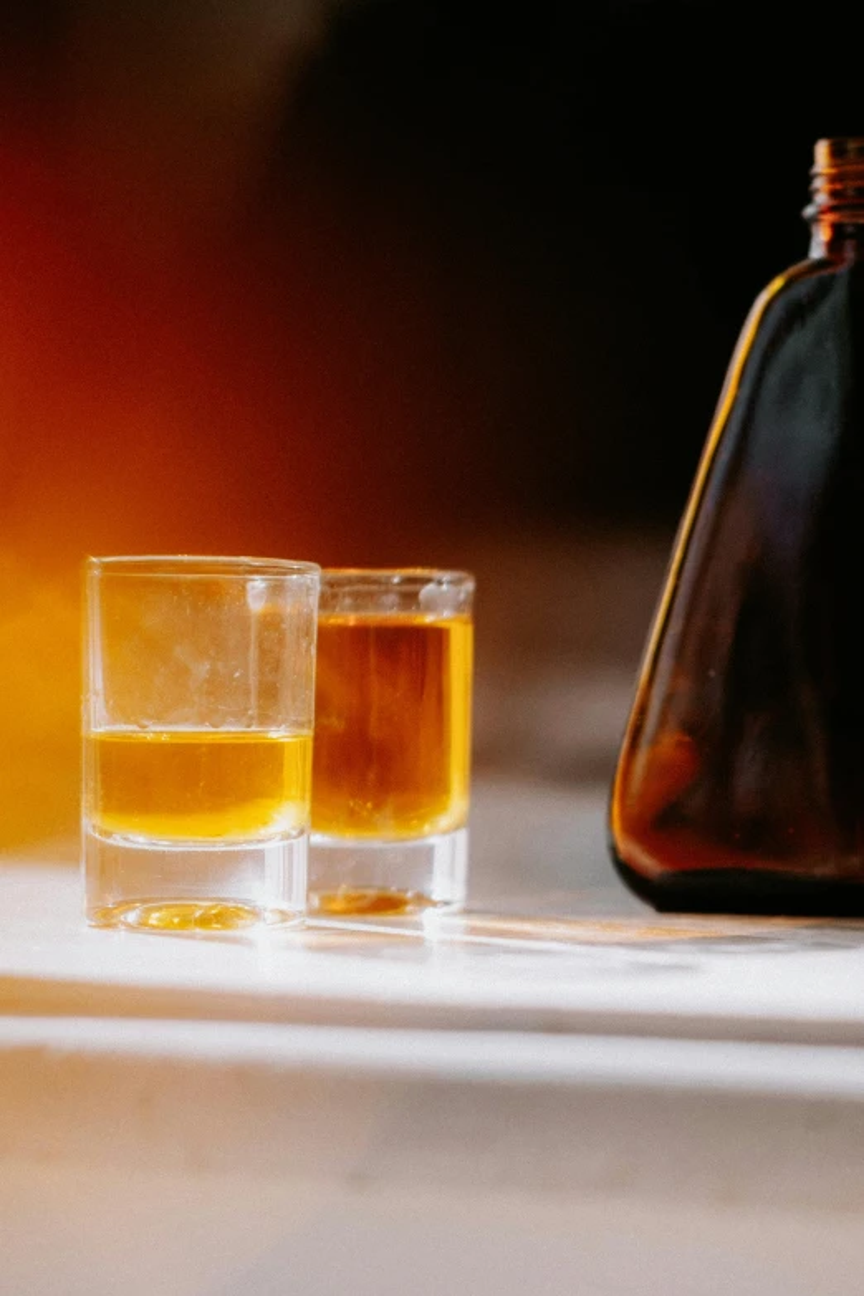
- Identify the larger of the glass of amber liquid at (196, 742) and the glass rim at (199, 566).
A) the glass of amber liquid B) the glass rim
- A)
- width check, the glass of amber liquid at (196, 742) vs 2 cm: is it wider
A) Yes B) No
- A)
- How distant is the glass base at (194, 883) from the glass rim at (199, 566)?
A) 3.3 cm B) 2.1 cm C) 5.3 cm
- C)
- How much does the glass base at (194, 883) measure along its longest side?
A) 3.7 cm B) 2.4 cm
- A)
- How much length does the amber liquid at (197, 783) have?
A) 3.7 cm B) 2.2 cm
- A)
